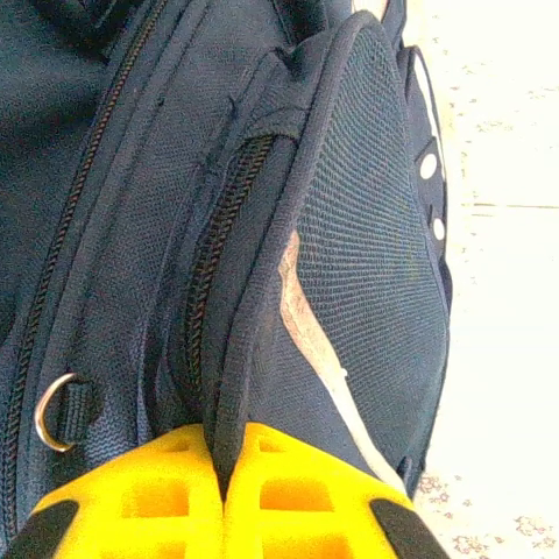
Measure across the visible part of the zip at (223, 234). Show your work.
Actual size ≈ 4.5 cm
Edge pixels: (187, 363), (250, 139)
Size in pixels = √((250 - 187)² + (363 - 139)²) = 233 px
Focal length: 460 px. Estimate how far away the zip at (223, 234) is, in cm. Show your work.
Depth = focal length × actual size / size in pixels = 460 × 4.5 / 233 = 8.9 cm
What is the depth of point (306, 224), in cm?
10.3
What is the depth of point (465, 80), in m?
0.559
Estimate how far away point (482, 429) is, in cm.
66.8
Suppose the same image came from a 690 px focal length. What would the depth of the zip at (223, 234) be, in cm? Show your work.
Depth = focal length × actual size / size in pixels = 690 × 4.5 / 233 = 13.3 cm
